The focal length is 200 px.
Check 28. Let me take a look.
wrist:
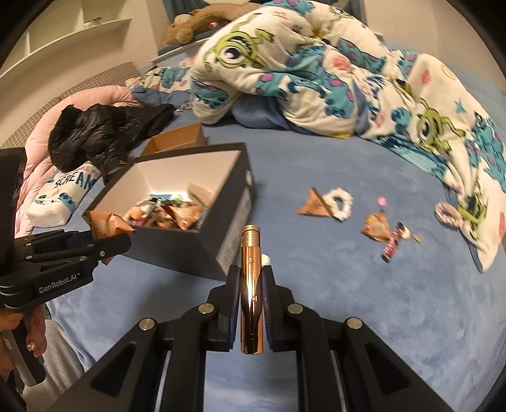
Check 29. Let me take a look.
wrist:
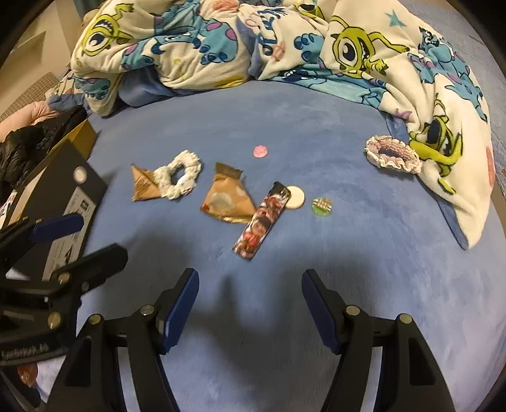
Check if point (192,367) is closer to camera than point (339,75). yes
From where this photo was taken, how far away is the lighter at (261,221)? roughly 0.170 m
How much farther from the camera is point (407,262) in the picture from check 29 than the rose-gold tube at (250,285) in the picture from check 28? 0.021 m
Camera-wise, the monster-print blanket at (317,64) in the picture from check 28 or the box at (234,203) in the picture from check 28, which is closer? the box
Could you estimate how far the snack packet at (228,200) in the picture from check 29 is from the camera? roughly 0.166 m
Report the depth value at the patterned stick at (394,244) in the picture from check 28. roughly 0.249 m
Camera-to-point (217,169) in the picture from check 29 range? roughly 0.162 m
